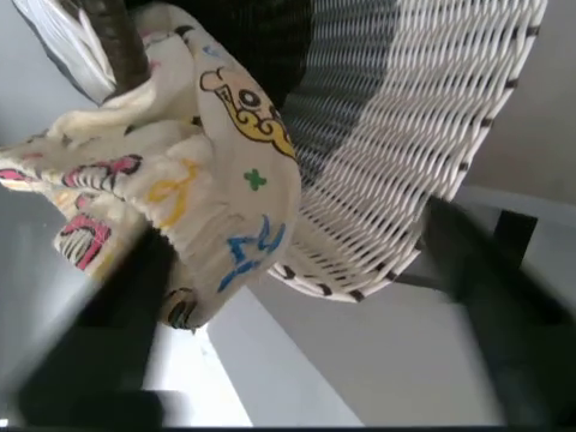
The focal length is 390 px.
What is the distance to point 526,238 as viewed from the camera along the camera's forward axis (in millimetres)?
950

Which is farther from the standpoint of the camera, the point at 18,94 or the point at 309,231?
the point at 18,94

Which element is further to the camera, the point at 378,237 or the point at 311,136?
the point at 311,136

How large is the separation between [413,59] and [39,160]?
336mm

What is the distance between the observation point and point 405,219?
0.311m

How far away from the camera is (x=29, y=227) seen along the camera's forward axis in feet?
1.852

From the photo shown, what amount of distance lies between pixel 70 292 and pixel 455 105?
61.7cm

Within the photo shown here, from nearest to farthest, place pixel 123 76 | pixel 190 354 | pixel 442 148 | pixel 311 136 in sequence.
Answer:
pixel 123 76, pixel 442 148, pixel 311 136, pixel 190 354

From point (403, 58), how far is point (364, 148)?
0.093 metres

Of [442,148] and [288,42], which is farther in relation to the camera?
[288,42]

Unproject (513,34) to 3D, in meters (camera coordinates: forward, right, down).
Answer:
(0.284, 0.162, -0.131)

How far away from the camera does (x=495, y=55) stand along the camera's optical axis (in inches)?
11.51

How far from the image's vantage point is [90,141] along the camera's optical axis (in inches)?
5.24

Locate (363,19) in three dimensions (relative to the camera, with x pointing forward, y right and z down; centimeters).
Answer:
(42.5, 8.1, -21.4)

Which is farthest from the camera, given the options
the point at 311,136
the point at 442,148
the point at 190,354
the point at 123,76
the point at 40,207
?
the point at 190,354

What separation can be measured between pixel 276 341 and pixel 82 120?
351 mm

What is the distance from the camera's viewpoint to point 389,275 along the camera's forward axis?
298mm

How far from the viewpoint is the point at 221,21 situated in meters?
0.528

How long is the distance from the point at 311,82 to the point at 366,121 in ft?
0.445

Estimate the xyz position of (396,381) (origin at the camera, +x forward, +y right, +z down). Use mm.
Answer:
(395, 109, 166)

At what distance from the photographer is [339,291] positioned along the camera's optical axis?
27.7 cm

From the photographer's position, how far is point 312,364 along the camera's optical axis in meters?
0.368

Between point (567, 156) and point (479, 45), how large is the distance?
0.580m
